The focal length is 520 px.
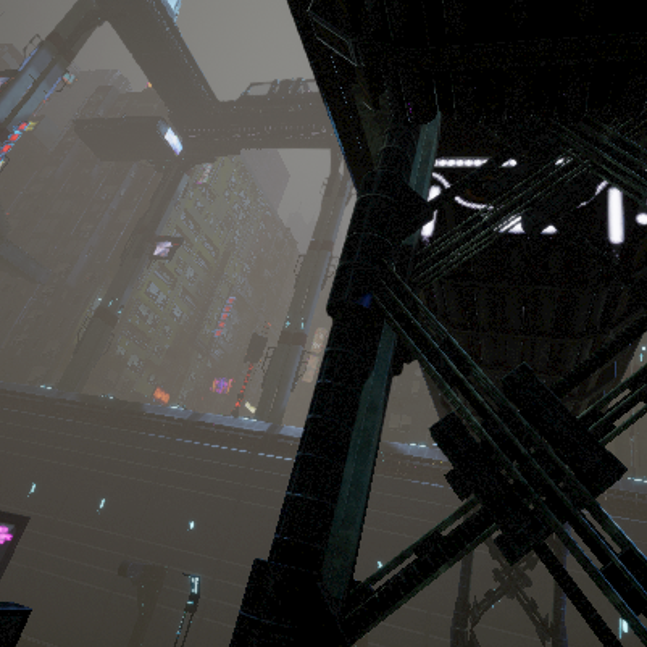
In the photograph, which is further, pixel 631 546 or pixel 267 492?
pixel 267 492

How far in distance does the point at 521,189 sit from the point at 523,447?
309 centimetres

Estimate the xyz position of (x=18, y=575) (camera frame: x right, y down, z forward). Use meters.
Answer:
(-18.17, 14.97, 34.35)

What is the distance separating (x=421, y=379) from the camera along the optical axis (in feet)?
139

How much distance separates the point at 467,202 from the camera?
5.96 meters

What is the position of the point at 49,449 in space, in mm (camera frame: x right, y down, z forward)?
(-18526, 8378, 38071)

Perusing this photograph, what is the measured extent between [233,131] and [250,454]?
1232 inches

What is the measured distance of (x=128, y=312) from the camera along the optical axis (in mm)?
65840

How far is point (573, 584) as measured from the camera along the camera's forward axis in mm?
3541

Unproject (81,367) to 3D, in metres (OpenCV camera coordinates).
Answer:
(-20.31, 3.44, 46.51)

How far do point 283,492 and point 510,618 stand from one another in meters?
13.7

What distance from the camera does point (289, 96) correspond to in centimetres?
4647

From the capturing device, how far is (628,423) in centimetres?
389

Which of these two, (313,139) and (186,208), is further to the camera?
(186,208)

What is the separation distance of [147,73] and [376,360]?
50.7m

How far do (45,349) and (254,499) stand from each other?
125 feet

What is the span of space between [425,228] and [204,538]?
99.6 feet

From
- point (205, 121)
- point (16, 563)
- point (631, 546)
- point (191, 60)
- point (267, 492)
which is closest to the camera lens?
point (631, 546)

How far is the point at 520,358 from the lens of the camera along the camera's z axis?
8.03m

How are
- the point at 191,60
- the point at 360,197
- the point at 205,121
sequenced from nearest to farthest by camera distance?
the point at 360,197 → the point at 191,60 → the point at 205,121

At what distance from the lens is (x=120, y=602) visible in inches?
1243

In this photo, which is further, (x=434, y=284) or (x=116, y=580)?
(x=116, y=580)

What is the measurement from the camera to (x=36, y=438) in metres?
38.9
